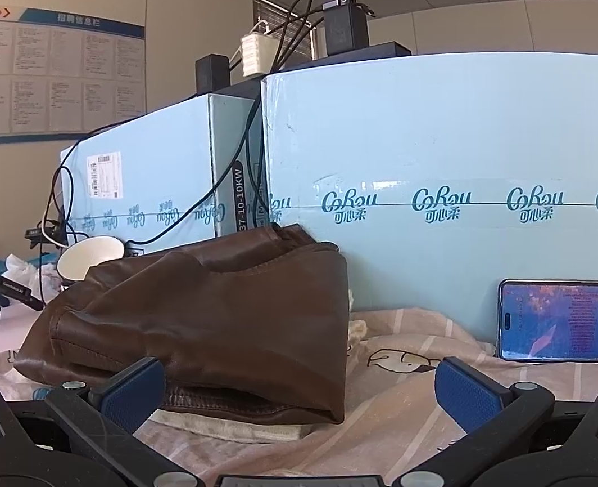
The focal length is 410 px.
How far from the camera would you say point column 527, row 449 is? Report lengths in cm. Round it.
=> About 7 centimeters
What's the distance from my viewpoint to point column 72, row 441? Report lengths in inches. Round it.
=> About 3 inches
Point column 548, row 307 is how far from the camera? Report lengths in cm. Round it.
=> About 31 centimeters
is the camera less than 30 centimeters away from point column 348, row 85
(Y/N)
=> N
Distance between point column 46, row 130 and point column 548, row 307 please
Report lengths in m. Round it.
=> About 2.29 meters
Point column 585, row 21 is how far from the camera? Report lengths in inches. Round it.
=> About 109 inches
